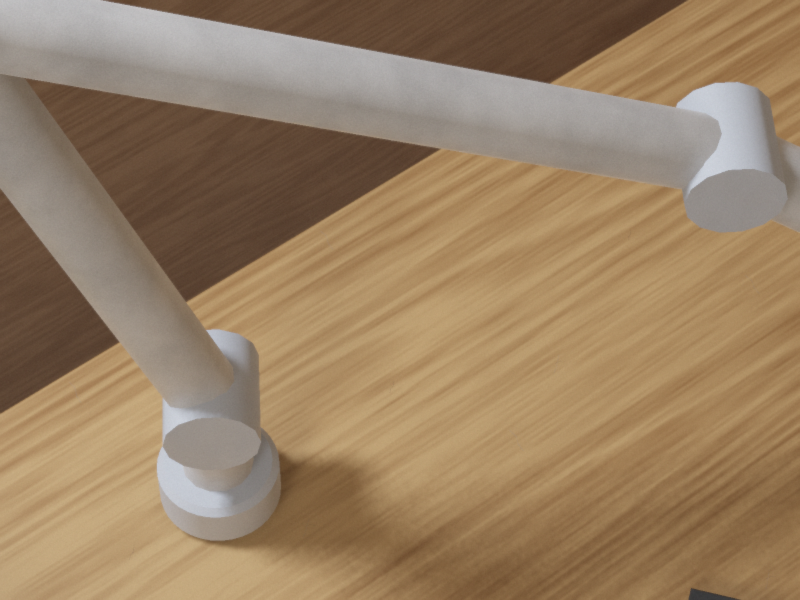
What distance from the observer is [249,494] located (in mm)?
1511

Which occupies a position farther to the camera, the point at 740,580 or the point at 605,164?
the point at 740,580

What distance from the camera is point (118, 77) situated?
4.006 feet

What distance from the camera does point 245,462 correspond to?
1.470 metres

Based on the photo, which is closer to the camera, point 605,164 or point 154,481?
point 605,164

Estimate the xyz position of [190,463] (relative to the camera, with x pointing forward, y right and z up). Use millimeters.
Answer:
(1468, -121, -95)

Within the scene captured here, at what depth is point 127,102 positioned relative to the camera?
6.475 feet

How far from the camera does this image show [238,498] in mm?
1509

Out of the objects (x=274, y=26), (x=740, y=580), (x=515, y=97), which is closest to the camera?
(x=515, y=97)

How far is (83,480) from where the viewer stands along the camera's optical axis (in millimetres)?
1557

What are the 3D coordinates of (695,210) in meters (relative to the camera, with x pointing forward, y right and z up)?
(1.378, 0.160, 0.049)

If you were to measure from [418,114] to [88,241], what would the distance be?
0.183 m

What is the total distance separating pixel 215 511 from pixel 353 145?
2.520 feet

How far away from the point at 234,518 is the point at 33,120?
352mm

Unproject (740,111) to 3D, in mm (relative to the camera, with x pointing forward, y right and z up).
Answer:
(1374, 184, 102)

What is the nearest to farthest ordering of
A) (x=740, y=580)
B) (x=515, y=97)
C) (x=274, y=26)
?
1. (x=515, y=97)
2. (x=740, y=580)
3. (x=274, y=26)

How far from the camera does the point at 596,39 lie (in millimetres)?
2370

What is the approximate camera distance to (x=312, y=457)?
5.142 ft

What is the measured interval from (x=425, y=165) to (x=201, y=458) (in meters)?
0.327

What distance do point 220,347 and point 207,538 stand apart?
0.443 feet

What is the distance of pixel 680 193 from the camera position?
1689 mm

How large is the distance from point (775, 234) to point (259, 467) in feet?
1.279
